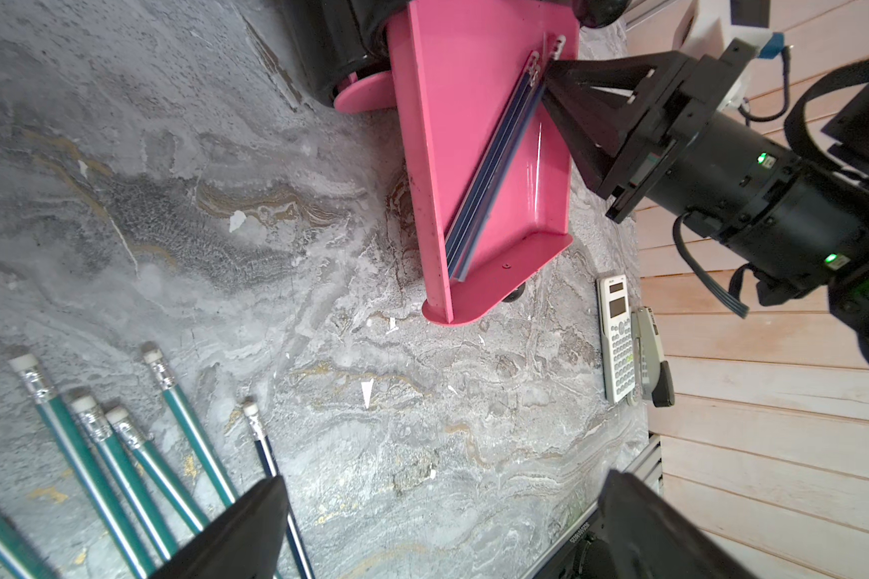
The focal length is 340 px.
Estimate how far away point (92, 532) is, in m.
0.149
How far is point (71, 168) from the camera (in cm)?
14.9
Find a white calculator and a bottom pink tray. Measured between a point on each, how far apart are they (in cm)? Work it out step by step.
White calculator: pixel (612, 286), depth ~ 49.0 cm
Bottom pink tray: pixel (462, 39), depth ~ 20.6 cm
Difference across the image ~ 26.9 cm
Depth difference = 49.0 - 20.6 = 28.4 cm
Total distance = sqrt(difference across the image**2 + depth difference**2) = sqrt(26.9**2 + 28.4**2) = 39.1 cm
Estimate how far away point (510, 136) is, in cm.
25.4
